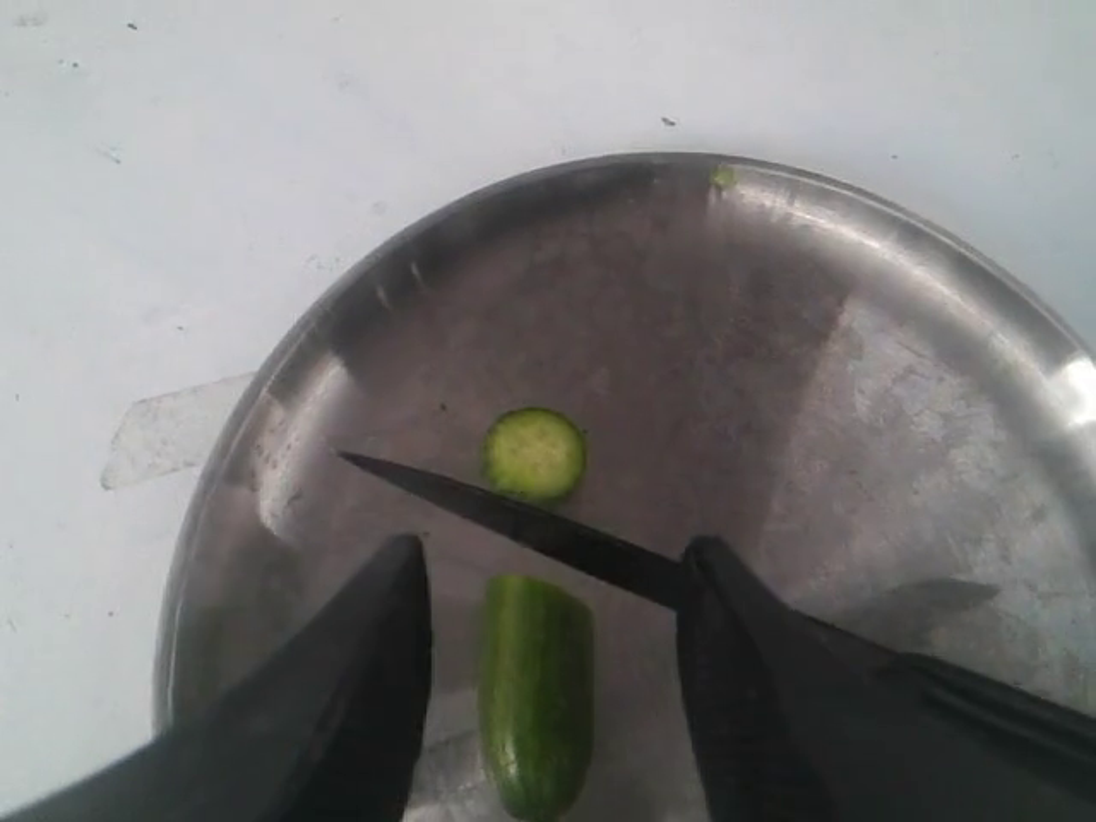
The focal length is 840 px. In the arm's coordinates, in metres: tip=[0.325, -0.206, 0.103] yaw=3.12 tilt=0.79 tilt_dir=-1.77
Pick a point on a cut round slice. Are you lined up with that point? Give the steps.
Cut round slice: pixel (536, 451)
Going straight down, the gripper lands at: (503, 645)
Offset right in the image ~ 0.008 m
Offset up in the image ~ 0.044 m
Image right, in the arm's axes = (cos(yaw), sin(yaw)) = (cos(3.12), sin(3.12)) = (-1.000, 0.022)
Image up, in the arm's axes = (-sin(yaw), cos(yaw)) = (-0.022, -1.000)
Move = offset right * image right + offset up * image up = 0.008 * (-1.000, 0.022) + 0.044 * (-0.022, -1.000) = (-0.009, -0.044) m
Goal = tip + move = (0.325, -0.206) + (-0.009, -0.044) = (0.316, -0.250) m
Distance to move = sqrt((-0.009)**2 + (-0.044)**2) = 0.045 m
Lined up (within 0.02 m)? 0.045 >= 0.02, so no
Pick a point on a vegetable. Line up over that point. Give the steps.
Vegetable: pixel (536, 685)
Going straight down, the gripper lands at: (503, 645)
Offset right in the image ~ 0.007 m
Offset up in the image ~ -0.008 m
Image right, in the arm's axes = (cos(yaw), sin(yaw)) = (cos(3.12), sin(3.12)) = (-1.000, 0.022)
Image up, in the arm's axes = (-sin(yaw), cos(yaw)) = (-0.022, -1.000)
Move = offset right * image right + offset up * image up = 0.007 * (-1.000, 0.022) + (-0.008) * (-0.022, -1.000) = (-0.007, 0.008) m
Goal = tip + move = (0.325, -0.206) + (-0.007, 0.008) = (0.318, -0.198) m
Distance to move = sqrt((-0.007)**2 + 0.008**2) = 0.011 m
Lined up already (within 0.02 m)? 0.011 < 0.02, so yes
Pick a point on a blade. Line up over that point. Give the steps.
Blade: pixel (514, 519)
Going straight down, the gripper lands at: (503, 645)
Offset right in the image ~ 0.005 m
Offset up in the image ~ 0.031 m
Image right, in the arm's axes = (cos(yaw), sin(yaw)) = (cos(3.12), sin(3.12)) = (-1.000, 0.022)
Image up, in the arm's axes = (-sin(yaw), cos(yaw)) = (-0.022, -1.000)
Move = offset right * image right + offset up * image up = 0.005 * (-1.000, 0.022) + 0.031 * (-0.022, -1.000) = (-0.006, -0.031) m
Goal = tip + move = (0.325, -0.206) + (-0.006, -0.031) = (0.319, -0.237) m
Distance to move = sqrt((-0.006)**2 + (-0.031)**2) = 0.032 m
Lined up already (within 0.02 m)? 0.032 >= 0.02, so no
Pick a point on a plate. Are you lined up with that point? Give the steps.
Plate: pixel (925, 396)
Going straight down, the gripper lands at: (503, 645)
Offset right in the image ~ 0.121 m
Offset up in the image ~ 0.072 m
Image right, in the arm's axes = (cos(yaw), sin(yaw)) = (cos(3.12), sin(3.12)) = (-1.000, 0.022)
Image up, in the arm's axes = (-sin(yaw), cos(yaw)) = (-0.022, -1.000)
Move = offset right * image right + offset up * image up = 0.121 * (-1.000, 0.022) + 0.072 * (-0.022, -1.000) = (-0.123, -0.069) m
Goal = tip + move = (0.325, -0.206) + (-0.123, -0.069) = (0.202, -0.275) m
Distance to move = sqrt((-0.123)**2 + (-0.069)**2) = 0.141 m
Lined up (within 0.02 m)? 0.141 >= 0.02, so no
